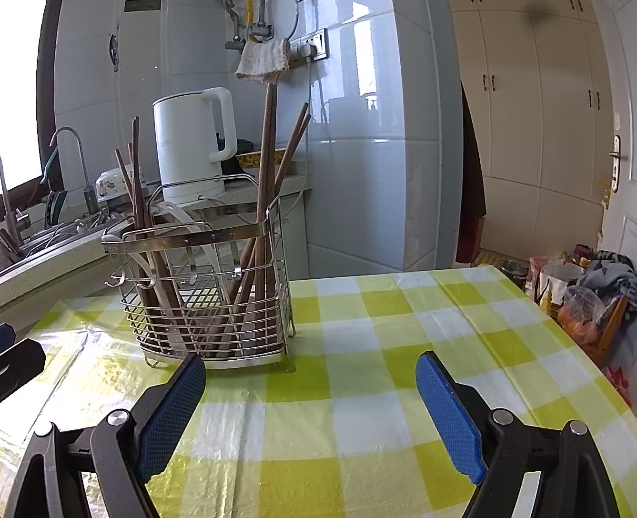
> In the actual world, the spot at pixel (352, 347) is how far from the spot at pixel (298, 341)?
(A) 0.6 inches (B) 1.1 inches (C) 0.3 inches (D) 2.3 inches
D
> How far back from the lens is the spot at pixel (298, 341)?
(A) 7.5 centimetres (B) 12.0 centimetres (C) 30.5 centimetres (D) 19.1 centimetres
C
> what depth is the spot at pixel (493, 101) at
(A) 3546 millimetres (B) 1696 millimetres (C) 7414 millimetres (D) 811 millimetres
B
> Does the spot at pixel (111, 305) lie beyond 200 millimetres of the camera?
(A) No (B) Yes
B
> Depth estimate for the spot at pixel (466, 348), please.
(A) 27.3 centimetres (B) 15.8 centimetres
A
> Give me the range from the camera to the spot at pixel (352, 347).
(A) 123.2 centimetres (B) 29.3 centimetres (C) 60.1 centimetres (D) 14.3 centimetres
B
